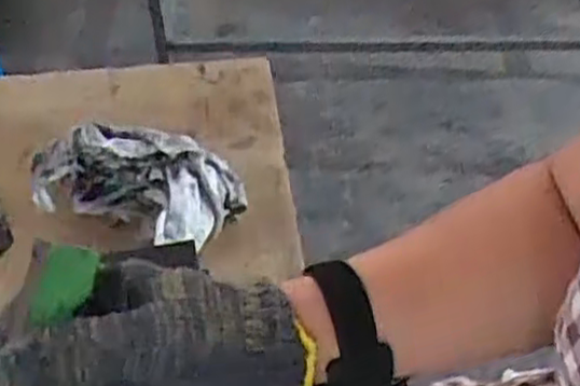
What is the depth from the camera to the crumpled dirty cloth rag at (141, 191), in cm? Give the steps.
Edges: (39, 150), (244, 212)
True span parallel to the image plane ~ 16.1 cm
Apparent span = sqrt((244 - 39)**2 + (212 - 150)**2) = 214 px
Focal length ~ 780 px
Depth = focal length * true span / apparent span = 780 * 16.1 / 214 = 58.7 cm
